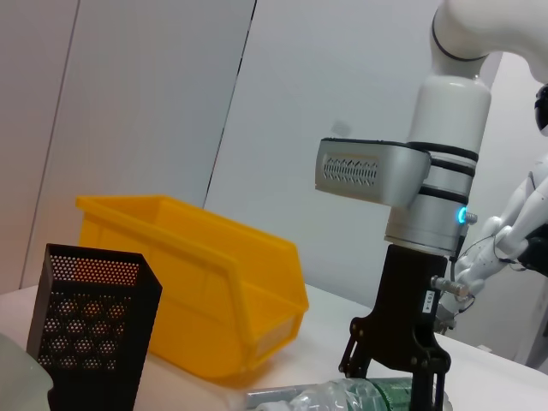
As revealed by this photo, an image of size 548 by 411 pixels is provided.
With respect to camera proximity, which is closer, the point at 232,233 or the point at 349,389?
the point at 349,389

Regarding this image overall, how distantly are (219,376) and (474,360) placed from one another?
0.42 meters

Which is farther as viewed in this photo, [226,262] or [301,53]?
[301,53]

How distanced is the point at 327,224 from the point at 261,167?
15.1 centimetres

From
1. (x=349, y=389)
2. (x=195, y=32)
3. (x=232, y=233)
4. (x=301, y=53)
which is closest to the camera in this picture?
(x=349, y=389)

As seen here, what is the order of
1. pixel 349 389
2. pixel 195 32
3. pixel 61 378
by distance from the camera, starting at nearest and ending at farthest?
pixel 61 378, pixel 349 389, pixel 195 32

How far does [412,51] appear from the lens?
826mm

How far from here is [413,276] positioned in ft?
1.32

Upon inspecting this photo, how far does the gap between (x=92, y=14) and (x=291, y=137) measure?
0.42 metres

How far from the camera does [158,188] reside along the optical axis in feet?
2.51

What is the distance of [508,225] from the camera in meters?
2.00

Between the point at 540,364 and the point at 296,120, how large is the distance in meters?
1.62

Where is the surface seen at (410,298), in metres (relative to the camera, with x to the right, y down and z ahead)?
(0.109, 0.070, 0.402)

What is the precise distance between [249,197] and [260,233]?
13.62 inches

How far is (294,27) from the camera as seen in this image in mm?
864

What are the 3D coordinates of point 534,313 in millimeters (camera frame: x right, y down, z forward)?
(1012, 404, 2003)

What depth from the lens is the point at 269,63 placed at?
88.0 centimetres

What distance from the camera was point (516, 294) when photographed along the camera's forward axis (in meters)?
2.50

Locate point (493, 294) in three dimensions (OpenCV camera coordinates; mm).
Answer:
(1080, 415, 2526)

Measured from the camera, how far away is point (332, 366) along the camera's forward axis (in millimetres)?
578

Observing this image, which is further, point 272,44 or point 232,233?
point 272,44

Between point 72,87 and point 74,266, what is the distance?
0.22 metres

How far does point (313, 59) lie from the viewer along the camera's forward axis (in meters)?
0.86
